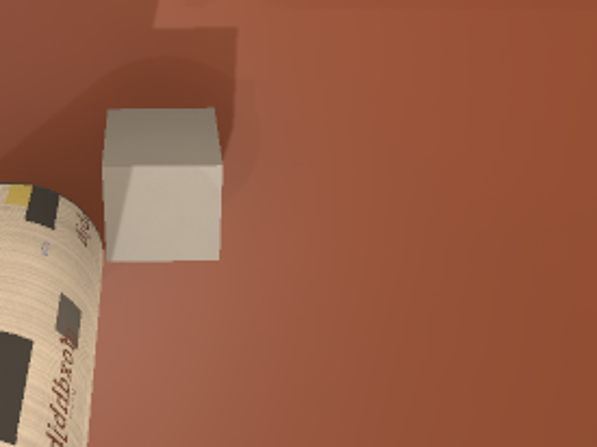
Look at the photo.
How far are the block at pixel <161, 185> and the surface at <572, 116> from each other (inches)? The distance is about 4.9 inches.
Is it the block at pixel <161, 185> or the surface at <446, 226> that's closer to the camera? The block at pixel <161, 185>, by the look of it.
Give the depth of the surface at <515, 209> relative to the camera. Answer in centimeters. 26.1 centimeters.
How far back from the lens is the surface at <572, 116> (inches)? I'd say 9.6 inches.
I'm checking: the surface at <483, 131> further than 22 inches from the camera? No
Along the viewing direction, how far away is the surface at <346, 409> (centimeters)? 30.6 centimeters.
